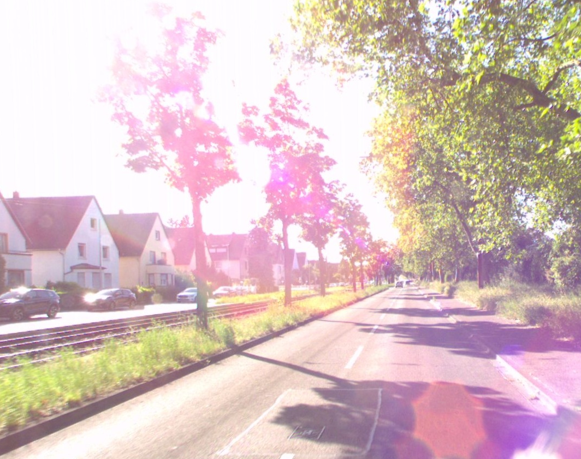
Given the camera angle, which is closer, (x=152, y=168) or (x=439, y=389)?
(x=439, y=389)

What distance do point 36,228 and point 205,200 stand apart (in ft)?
149

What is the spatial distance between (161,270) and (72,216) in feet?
47.2

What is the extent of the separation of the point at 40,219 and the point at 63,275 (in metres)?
6.72

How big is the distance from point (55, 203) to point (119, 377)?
5277cm

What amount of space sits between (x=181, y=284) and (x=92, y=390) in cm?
5967

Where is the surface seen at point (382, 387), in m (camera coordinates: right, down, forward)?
(1.30, 2.17, 7.13)

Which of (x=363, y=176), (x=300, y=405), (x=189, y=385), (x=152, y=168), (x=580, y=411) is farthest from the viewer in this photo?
(x=363, y=176)

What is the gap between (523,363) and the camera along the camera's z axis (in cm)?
789

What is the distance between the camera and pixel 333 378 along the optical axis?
8.13 meters

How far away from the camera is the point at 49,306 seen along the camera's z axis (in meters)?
34.0

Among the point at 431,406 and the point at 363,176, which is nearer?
the point at 431,406

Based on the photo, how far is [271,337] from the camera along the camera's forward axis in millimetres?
14867

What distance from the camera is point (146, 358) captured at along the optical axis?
9755mm

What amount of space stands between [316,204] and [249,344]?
10980 millimetres

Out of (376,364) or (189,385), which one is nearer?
(189,385)

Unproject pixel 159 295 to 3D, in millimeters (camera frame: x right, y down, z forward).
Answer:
(-12060, 6502, 54952)

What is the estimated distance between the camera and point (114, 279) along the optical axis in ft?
196

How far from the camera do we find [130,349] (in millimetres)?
10971

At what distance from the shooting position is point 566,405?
206 inches

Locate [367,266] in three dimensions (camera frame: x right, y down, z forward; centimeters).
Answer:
(1099, 502, 7227)

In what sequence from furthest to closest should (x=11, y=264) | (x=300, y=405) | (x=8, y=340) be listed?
1. (x=11, y=264)
2. (x=8, y=340)
3. (x=300, y=405)

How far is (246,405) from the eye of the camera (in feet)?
21.9
